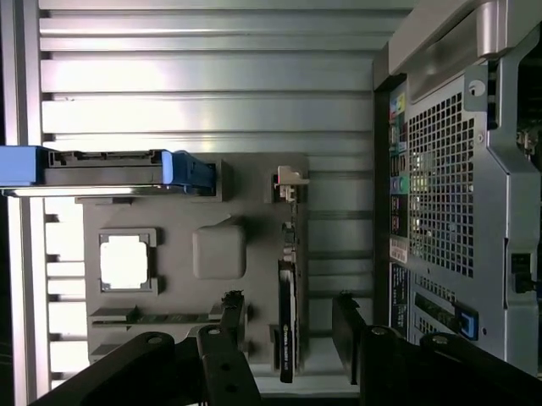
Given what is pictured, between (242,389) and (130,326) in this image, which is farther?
(130,326)

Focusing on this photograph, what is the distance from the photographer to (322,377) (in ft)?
1.097

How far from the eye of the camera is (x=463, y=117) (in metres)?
0.196

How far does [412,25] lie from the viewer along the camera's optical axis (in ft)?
0.756

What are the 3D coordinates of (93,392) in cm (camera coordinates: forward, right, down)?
(7.4, -3.9, 4.1)

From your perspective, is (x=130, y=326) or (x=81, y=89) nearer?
(x=130, y=326)

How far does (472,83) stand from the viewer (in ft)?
0.575

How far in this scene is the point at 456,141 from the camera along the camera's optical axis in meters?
0.204

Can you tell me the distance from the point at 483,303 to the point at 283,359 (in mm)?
147

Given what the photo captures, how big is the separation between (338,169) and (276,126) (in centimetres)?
7.4

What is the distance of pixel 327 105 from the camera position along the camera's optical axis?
32.5 centimetres

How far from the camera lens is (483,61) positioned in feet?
0.582

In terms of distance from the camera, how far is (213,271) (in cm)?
18.5

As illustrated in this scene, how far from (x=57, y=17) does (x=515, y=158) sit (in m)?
0.406

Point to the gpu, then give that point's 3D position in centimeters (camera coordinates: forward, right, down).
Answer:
(287, 326), at (25.3, 1.3, 9.0)

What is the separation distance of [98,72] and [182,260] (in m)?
0.203

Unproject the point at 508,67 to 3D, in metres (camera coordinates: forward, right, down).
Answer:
(0.176, 0.127, -0.075)

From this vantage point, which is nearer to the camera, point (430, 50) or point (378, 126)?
point (430, 50)
